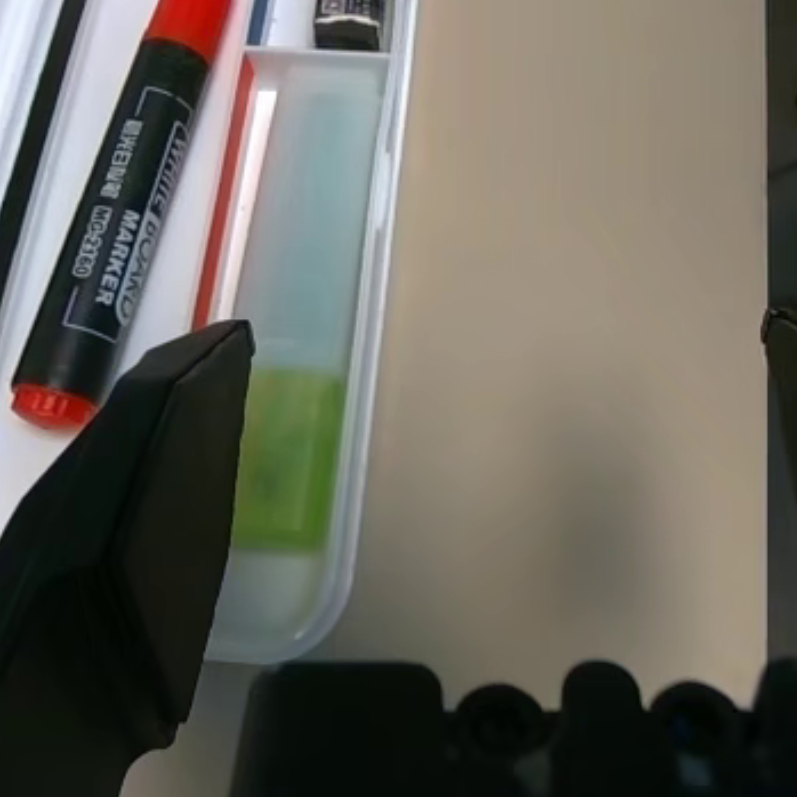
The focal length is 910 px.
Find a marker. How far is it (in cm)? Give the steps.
Position in the image: (133, 199)
Edge pixels: (89, 175), (170, 206)
Span in the image = sqrt((170 - 89)^2 + (206 - 175)^2) = 87 px
Actual span: about 1.9 cm
Depth = focal length * actual span / span in the image = 910 * 1.9 / 87 = 19.9 cm
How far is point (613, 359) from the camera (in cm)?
20.5
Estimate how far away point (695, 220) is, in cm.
21.8
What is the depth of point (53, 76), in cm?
22.3
